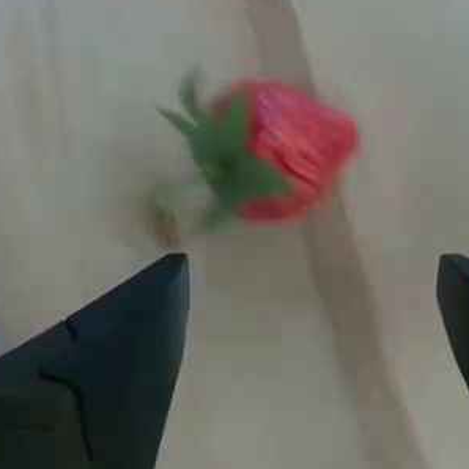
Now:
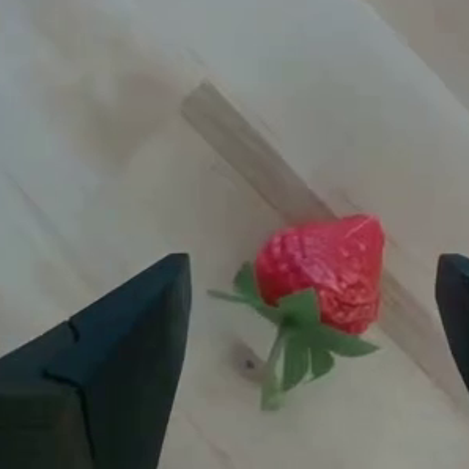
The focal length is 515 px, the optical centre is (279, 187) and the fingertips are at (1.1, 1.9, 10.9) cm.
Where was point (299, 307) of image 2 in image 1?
[235, 138]
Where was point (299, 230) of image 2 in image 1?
[274, 84]
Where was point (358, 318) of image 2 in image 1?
[296, 190]
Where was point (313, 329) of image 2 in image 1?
[243, 166]
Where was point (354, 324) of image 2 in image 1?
[291, 195]
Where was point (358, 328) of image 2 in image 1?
[294, 202]
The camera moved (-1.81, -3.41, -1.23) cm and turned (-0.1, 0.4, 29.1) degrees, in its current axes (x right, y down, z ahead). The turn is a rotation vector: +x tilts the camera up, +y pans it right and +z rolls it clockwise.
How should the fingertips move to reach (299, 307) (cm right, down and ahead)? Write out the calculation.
Match in image 1: (235, 138)
Lens distortion: small
With the camera's turn undone = (235, 138) rotated by (0.1, -0.4, -29.1) degrees = (213, 166)
Shift in y = 166 − 307 = -141 px
Pixels from centre = 166 − 187 = -21 px
Depth = (focal length × move down − pixels from centre × move ahead) ÷ shift = (515 × (-3.41) − (-21) × (-1.23)) ÷ (-141) = (-1756.15 − 25.83) ÷ (-141) = -1781.98 ÷ (-141) = 12.6 cm
Right of the camera = (x − centre x) × depth ÷ focal length = (299 − 279) × 12.6 ÷ 515 = 0.5 cm
Down from the camera = (y − centre y) × depth ÷ focal length = (307 − 187) × 12.6 ÷ 515 = 2.9 cm
Offset = (right, down, depth) − fingertips = (0.5, 2.9, 12.6) − (1.1, 1.9, 10.9) = (-0.6, 1.0, 1.7) cm
Would closing now pinch that exact spot? maybe
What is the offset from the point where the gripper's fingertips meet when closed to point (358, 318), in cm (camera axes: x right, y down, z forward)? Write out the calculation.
Match in image 1: (296, 190)
Lens distortion: small
With the camera's turn undone = (296, 190) rotated by (0.1, -0.4, -29.1) degrees = (292, 181)
Shift in y = 181 − 318 = -137 px
Pixels from centre = 181 − 187 = -6 px
Depth = (focal length × move down − pixels from centre × move ahead) ÷ shift = (515 × (-3.41) − (-6) × (-1.23)) ÷ (-137) = (-1756.15 − 7.38) ÷ (-137) = -1763.53 ÷ (-137) = 12.9 cm
Right of the camera = (x − centre x) × depth ÷ focal length = (358 − 279) × 12.9 ÷ 515 = 2.0 cm
Down from the camera = (y − centre y) × depth ÷ focal length = (318 − 187) × 12.9 ÷ 515 = 3.3 cm
Offset = (right, down, depth) − fingertips = (2.0, 3.3, 12.9) − (1.1, 1.9, 10.9) = (0.9, 1.4, 2.0) cm
Would closing now pinch that exact spot? no
